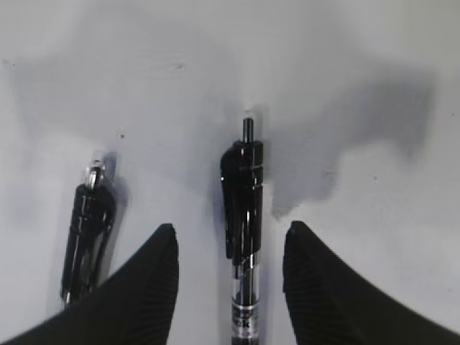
1. Along the hand's up/down axis, how far is the pen near (241, 170) from the gripper's pointing line?
Up 1.6 cm
2. tcp to the pen near (241, 170) along the approach axis, how far
1.5 cm
3. The gripper needs to line up with the pen near (241, 170); what side-to-side move does that take?
Right 0.5 cm
